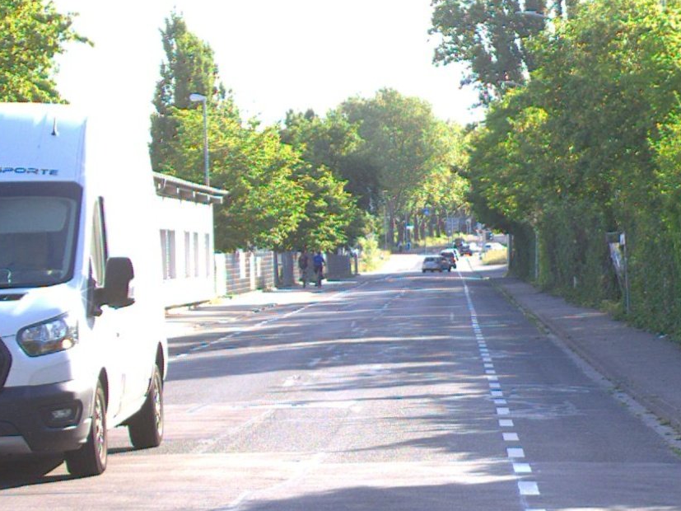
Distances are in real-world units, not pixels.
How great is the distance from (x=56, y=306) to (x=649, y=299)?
44.9m

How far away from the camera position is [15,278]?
812 inches

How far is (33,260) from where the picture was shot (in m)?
21.7

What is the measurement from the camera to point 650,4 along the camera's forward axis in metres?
53.6

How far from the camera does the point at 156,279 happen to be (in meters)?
20.6

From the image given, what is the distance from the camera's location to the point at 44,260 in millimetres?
21676

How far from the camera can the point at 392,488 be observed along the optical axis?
19277 mm

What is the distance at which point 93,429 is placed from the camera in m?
19.5

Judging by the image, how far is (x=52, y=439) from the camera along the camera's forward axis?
1935 centimetres

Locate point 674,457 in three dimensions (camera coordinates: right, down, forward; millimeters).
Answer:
(2706, 1629, 22815)

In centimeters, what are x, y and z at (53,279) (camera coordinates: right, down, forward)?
(-219, 19, 2173)

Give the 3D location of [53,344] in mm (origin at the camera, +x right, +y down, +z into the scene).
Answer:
(-1964, 606, 19502)

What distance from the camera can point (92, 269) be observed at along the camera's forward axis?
2155 centimetres
